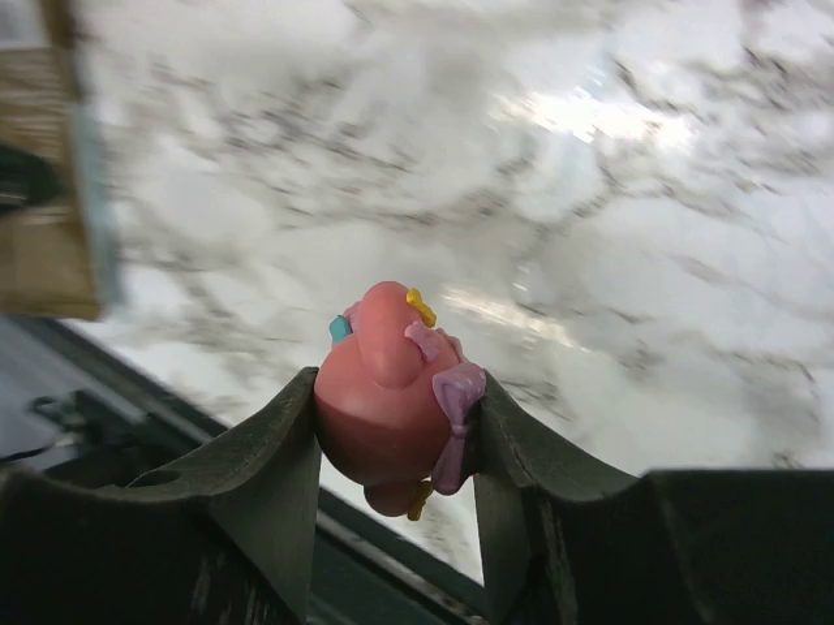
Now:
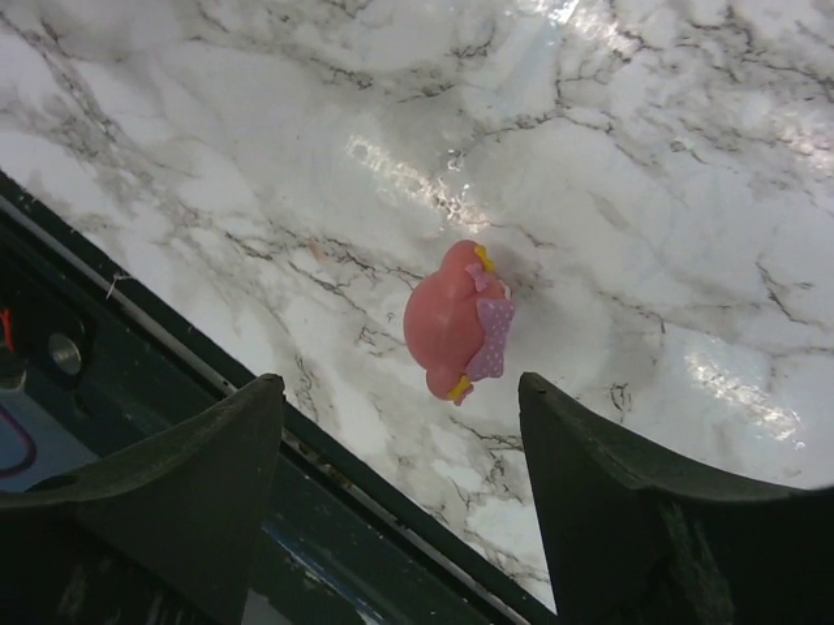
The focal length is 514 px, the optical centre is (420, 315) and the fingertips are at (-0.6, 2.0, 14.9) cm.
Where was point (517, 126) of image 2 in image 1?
[579, 217]
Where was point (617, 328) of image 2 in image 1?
[753, 389]
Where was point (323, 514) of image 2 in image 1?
out of view
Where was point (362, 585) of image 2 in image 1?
out of view
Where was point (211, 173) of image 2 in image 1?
[311, 335]
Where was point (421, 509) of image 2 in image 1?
out of view
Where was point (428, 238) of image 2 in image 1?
[519, 344]
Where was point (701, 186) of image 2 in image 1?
[791, 217]
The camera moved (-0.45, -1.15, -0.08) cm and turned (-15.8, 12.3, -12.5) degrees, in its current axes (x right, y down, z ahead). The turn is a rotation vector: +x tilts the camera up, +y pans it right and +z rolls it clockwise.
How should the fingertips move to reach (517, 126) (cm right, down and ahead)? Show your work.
Match in image 1: (579, 217)
Lens distortion: small
Corrected for the turn = (579, 217) rotated by (15.8, -12.3, 12.5) degrees = (506, 95)
Parallax in y = 95 - 126 = -31 px
Pixels from centre = 95 - 315 = -220 px
Depth = (focal length * move down - pixels from centre * move ahead) / parallax = (514 * (-1.15) - (-220) * (-0.08)) / (-31) = (-591.1 - 17.6) / (-31) = -608.7 / (-31) = 19.6 cm
Right of the camera = (x - centre x) * depth / focal length = (517 - 420) * 19.6 / 514 = 3.7 cm
Down from the camera = (y - centre y) * depth / focal length = (126 - 315) * 19.6 / 514 = -7.2 cm
Offset = (right, down, depth) - fingertips = (3.7, -7.2, 19.6) - (-0.6, 2.0, 14.9) = (4.3, -9.2, 4.7) cm
Between the fingers? no
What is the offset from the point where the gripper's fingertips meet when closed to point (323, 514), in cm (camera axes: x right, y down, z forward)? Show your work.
Match in image 1: out of view, so can't triangulate
Depth ~ 31.4 cm
Right of the camera ~ -6.0 cm
Down from the camera ~ 12.3 cm
Offset = (right, down, depth) - fingertips = (-6.0, 12.3, 31.4) - (-0.6, 2.0, 14.9) = (-5.4, 10.3, 16.5) cm
Between the fingers? no
